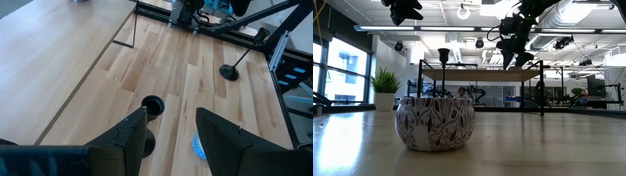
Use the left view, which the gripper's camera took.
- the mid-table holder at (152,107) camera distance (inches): 8.9
